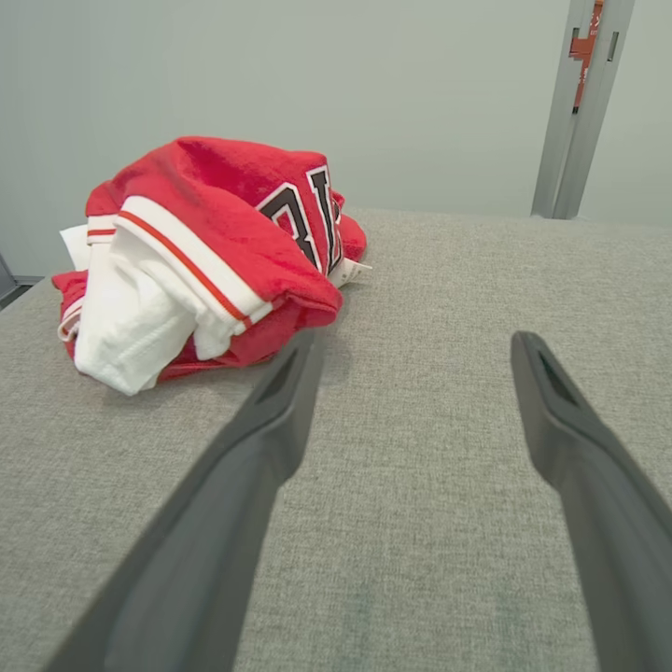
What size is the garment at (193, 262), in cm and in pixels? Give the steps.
Physical size ≈ 15.6 cm
Edges: (60, 331), (333, 191)
Apparent size = sqrt((333 - 60)^2 + (331 - 191)^2) = 307 px
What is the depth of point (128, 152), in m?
0.701
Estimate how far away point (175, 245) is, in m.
0.205
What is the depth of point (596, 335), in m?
0.265
